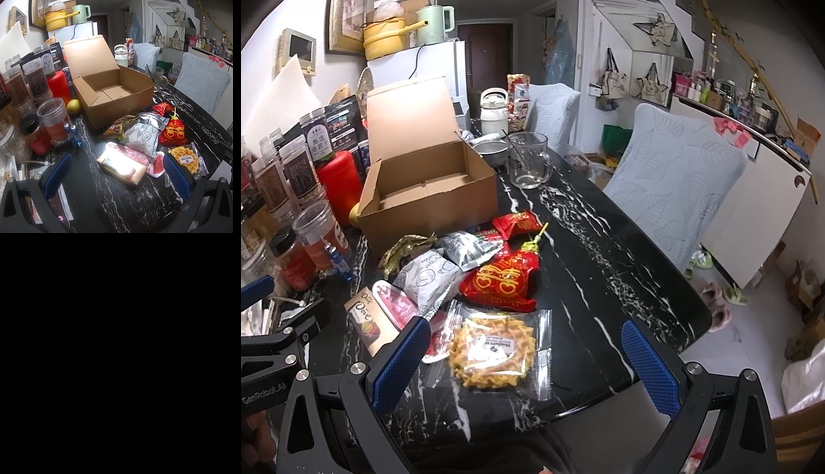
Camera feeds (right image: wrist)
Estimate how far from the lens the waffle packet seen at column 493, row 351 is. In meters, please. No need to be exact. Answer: 0.21m
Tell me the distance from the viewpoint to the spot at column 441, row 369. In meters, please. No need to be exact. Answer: 0.21m
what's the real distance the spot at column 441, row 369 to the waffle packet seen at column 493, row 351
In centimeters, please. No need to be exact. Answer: 7cm
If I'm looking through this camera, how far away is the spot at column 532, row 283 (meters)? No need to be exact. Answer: 0.31m
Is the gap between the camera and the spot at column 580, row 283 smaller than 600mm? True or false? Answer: true
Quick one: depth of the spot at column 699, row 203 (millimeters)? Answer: 552mm
